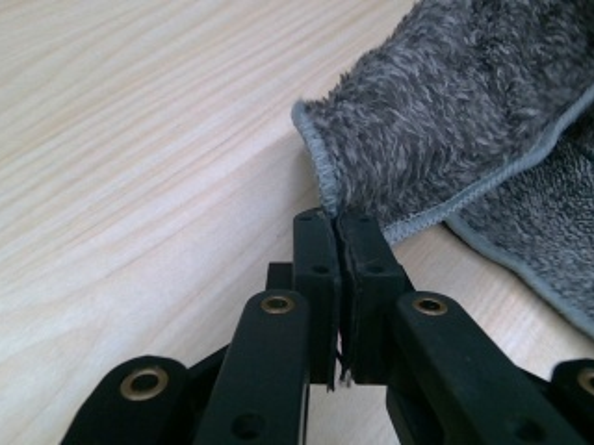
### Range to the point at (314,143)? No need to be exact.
Approx. 4 inches.

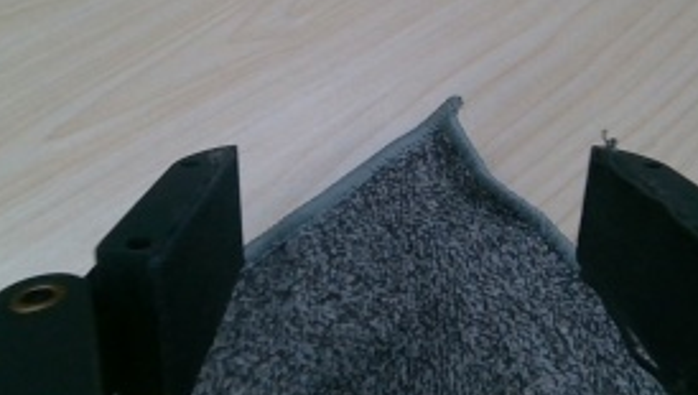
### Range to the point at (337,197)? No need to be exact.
Approx. 7 inches.

